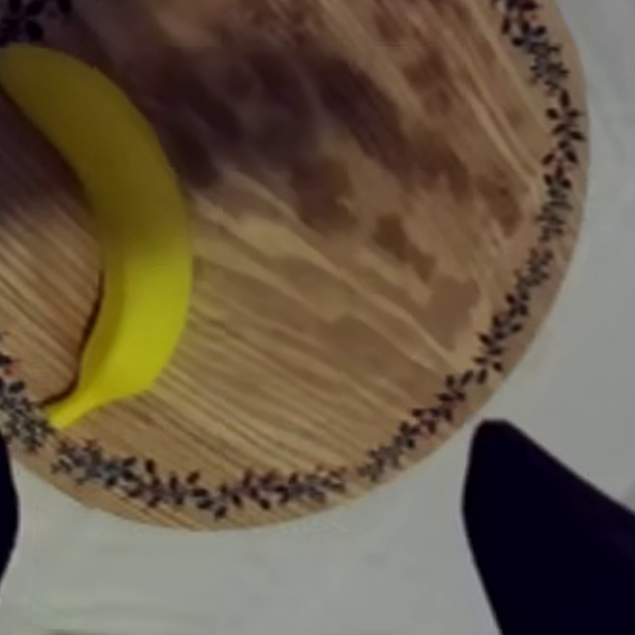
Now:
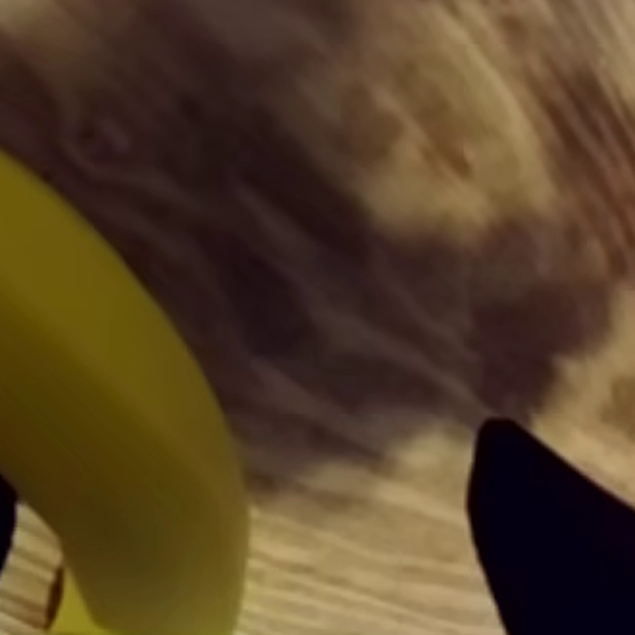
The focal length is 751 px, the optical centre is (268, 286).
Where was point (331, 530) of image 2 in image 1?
[231, 297]
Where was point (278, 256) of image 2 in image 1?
[201, 139]
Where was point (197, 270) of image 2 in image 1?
[167, 144]
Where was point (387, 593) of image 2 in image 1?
[266, 351]
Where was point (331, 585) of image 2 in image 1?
[233, 340]
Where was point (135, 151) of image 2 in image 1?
[144, 90]
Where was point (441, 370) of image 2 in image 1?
[280, 202]
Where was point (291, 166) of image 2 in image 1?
[207, 98]
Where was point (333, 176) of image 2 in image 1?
[224, 103]
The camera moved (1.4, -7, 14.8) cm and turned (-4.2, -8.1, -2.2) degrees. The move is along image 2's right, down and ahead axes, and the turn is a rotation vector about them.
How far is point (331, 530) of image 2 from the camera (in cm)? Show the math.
Match in image 1: (231, 297)
Lens distortion: too large to triangulate
Depth by eye ~ 15.4 cm
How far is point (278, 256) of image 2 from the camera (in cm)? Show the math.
Match in image 1: (201, 139)
Lens distortion: small
Without the rotation = (201, 139) rotated by (4.2, 8.1, 2.2) degrees = (314, 81)
Shift in y = 81 - 256 = -175 px
Pixels from centre = 81 - 286 = -205 px
Depth = (focal length * move down - pixels from centre * move ahead) / shift = (751 * (-7) - (-205) * 14.8) / (-175) = (-5257 - (-3034)) / (-175) = -2223 / (-175) = 12.7 cm
